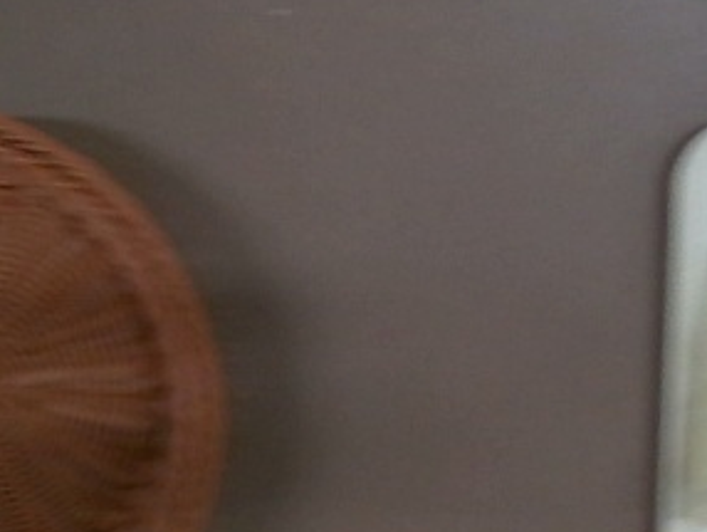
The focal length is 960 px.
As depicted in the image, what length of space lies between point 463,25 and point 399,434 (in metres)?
0.21

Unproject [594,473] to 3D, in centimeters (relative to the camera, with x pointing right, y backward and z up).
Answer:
(12.6, -50.2, -10.9)

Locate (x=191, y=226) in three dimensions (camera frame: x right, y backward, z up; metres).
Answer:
(-0.084, -0.496, 0.020)

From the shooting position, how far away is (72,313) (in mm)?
494

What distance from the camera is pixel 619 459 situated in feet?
1.64

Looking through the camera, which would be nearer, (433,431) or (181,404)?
(181,404)

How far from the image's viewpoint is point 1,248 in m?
0.49

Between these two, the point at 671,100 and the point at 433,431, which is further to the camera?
the point at 433,431

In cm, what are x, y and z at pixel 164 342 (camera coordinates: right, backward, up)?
(-9.6, -47.9, -3.9)

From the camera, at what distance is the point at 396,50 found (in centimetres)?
47.8

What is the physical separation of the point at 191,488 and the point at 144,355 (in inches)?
3.02

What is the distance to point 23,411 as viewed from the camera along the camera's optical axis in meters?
0.50

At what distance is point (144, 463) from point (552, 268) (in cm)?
23.4

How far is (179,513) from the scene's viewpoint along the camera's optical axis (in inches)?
18.20

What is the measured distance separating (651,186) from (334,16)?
177 millimetres

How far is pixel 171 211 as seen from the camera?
0.49m

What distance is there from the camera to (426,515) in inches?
20.11

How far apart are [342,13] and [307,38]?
21 mm

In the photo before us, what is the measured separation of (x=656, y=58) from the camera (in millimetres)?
471

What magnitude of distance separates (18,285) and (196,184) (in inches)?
4.25

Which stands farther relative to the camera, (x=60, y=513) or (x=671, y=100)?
(x=60, y=513)
